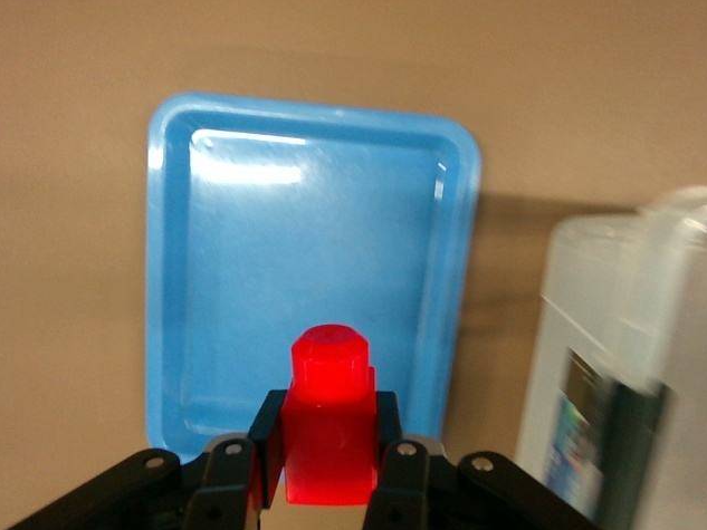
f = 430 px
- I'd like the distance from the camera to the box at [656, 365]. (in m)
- 0.219m
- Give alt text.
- A black robot gripper holds a red plastic object near an empty blue tray.
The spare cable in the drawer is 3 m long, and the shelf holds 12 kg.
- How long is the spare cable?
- 3 m
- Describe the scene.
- A black gripper holds a shiny red plastic object in front of an empty blue tray on a tan surface. To the right is a blurry, pale translucent container with a dark latch-like part and a colourful label.
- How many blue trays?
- One
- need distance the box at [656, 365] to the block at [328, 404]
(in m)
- 0.182m
